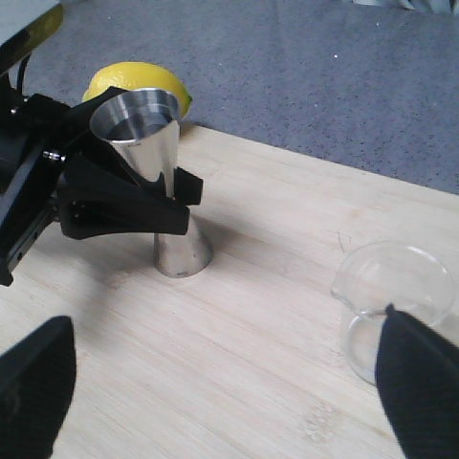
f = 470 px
**What direction, left or right, puts the gripper in line with the lemon at x=126, y=76?
A. left
B. right**
A

**Estimate how much forward motion is left before the fingertips come level with the lemon at x=126, y=76.
A. 3.1 centimetres
B. 30.6 centimetres
C. 6.6 centimetres
D. 14.2 centimetres**
B

